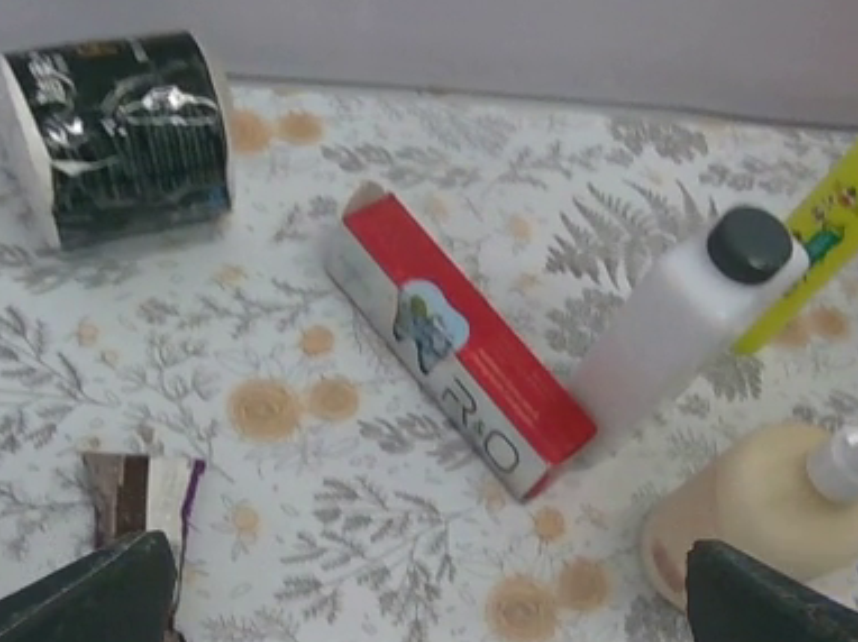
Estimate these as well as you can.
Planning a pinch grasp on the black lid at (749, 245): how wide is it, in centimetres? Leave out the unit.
3.4
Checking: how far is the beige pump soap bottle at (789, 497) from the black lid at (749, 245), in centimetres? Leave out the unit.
11.5
